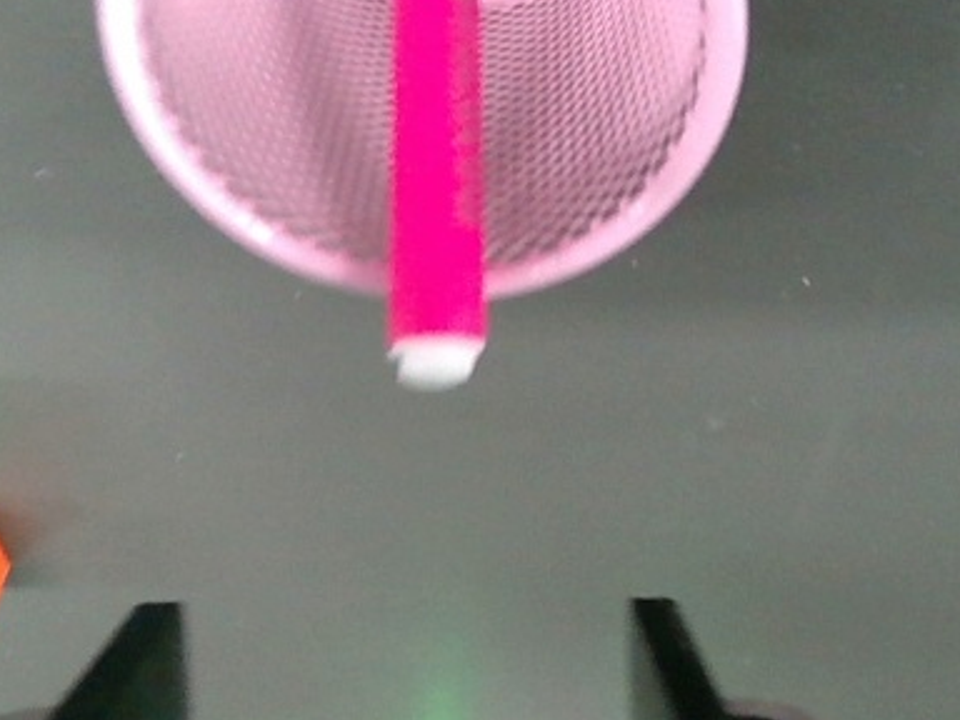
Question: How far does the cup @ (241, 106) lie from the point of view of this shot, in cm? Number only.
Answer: 16.8

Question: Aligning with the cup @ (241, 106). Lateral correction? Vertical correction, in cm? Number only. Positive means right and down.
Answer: -2.9, -9.8

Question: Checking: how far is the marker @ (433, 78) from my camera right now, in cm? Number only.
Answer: 15.3

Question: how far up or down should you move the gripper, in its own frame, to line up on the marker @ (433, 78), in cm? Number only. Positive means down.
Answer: -10.0

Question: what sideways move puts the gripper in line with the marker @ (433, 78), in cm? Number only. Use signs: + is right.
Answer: 0.5

